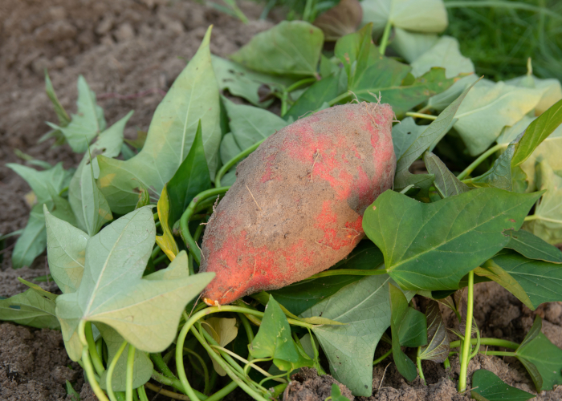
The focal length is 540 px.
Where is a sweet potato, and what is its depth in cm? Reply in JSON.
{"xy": [299, 200], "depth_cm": 31.1}
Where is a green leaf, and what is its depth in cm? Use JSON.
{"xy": [169, 136], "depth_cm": 37.5}
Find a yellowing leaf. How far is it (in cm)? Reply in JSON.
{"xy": [164, 224], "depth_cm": 31.4}
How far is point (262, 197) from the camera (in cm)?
31.3
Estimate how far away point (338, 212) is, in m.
0.317
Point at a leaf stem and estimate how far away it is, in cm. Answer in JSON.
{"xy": [466, 333], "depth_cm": 32.0}
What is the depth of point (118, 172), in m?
0.359
